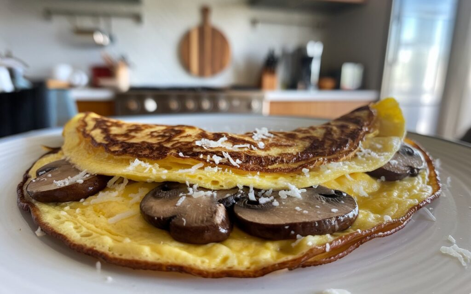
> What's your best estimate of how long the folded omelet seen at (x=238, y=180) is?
20.4 cm
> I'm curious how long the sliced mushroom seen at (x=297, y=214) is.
5.3 cm
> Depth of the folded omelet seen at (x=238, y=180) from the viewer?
16.9 cm
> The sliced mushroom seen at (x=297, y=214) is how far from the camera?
15.7 cm
